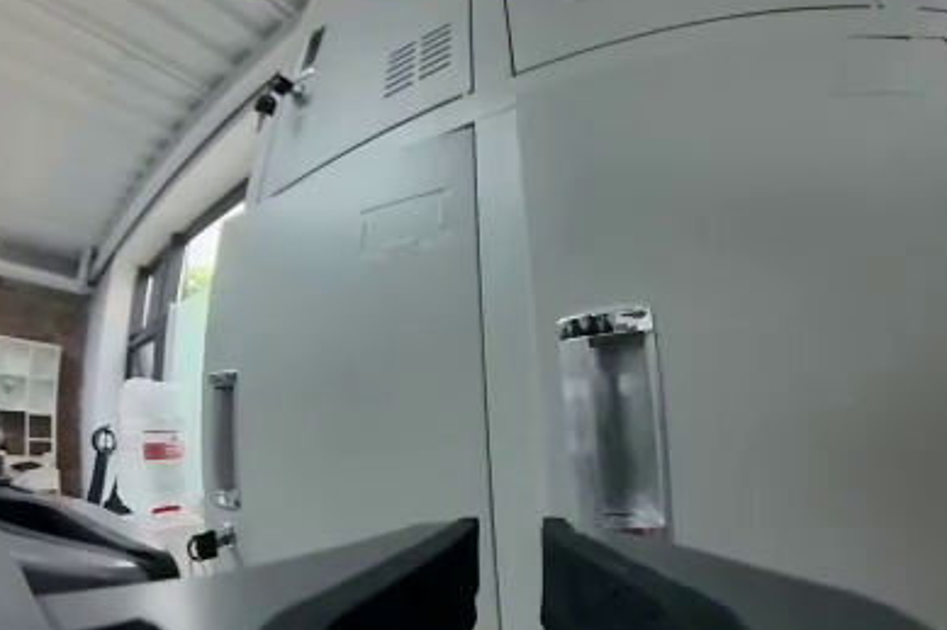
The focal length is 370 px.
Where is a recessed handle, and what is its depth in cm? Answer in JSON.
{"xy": [612, 424], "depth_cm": 15.8}
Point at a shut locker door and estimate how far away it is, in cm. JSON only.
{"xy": [809, 439], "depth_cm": 12.5}
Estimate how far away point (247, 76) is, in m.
1.22
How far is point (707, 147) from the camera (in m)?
0.16
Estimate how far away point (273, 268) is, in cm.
25.6
